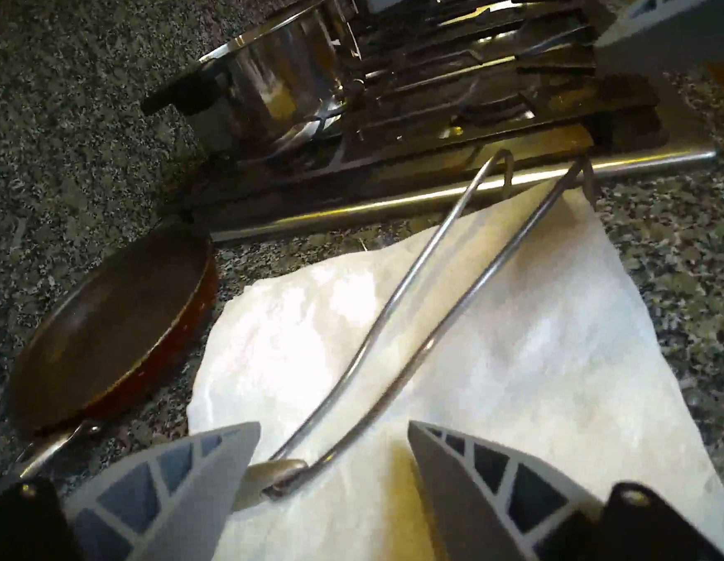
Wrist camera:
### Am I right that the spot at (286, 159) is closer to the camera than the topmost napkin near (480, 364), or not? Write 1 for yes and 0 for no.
0

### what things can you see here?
a frying pan, a shiny metal pot, a stove, a white cloth or paper towel, a bent metal utensil and the gripper's fingers.

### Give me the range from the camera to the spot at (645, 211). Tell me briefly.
The spot at (645, 211) is at a depth of 21.7cm.

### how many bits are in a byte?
eight bits

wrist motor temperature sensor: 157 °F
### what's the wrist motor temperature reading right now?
157 °F

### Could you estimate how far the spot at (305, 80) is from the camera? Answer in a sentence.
The z-distance from the camera to the spot at (305, 80) is 36.2cm.

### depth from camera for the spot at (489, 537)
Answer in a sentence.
By my estimate, the spot at (489, 537) is 6.9cm from the camera.

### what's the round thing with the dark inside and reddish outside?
a frying pan

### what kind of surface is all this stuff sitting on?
a speckled stone-look kitchen counter

